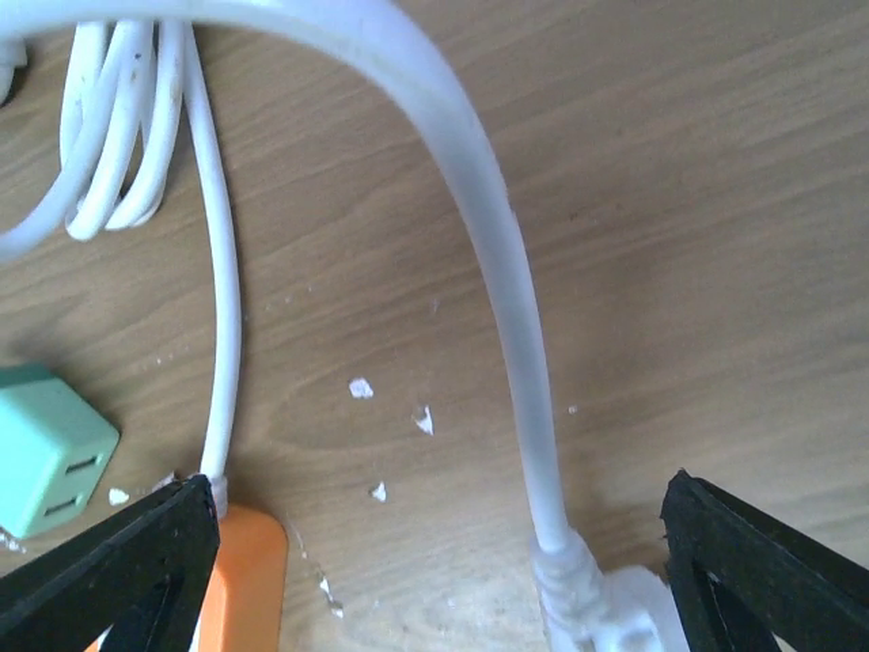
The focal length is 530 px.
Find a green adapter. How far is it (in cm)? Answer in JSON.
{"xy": [59, 444], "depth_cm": 16.6}
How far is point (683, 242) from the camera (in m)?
0.136
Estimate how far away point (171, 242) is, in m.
0.179
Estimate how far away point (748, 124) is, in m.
0.130
